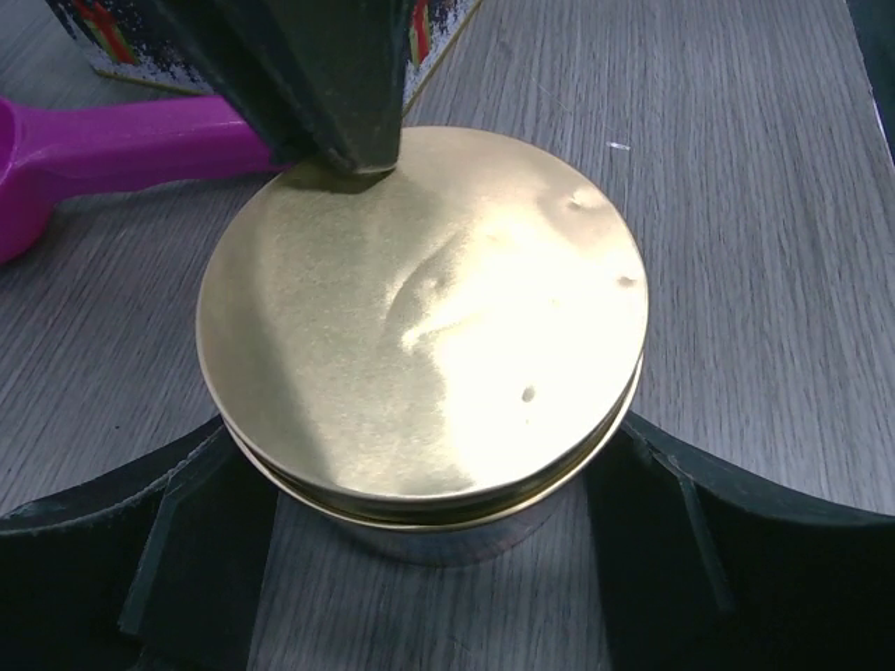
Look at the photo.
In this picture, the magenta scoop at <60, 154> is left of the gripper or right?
Left
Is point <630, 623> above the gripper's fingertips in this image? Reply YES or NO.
NO
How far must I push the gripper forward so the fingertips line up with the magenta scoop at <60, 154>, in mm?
77 millimetres
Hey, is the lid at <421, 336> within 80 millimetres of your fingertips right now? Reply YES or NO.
YES
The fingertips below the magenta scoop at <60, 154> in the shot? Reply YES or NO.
YES
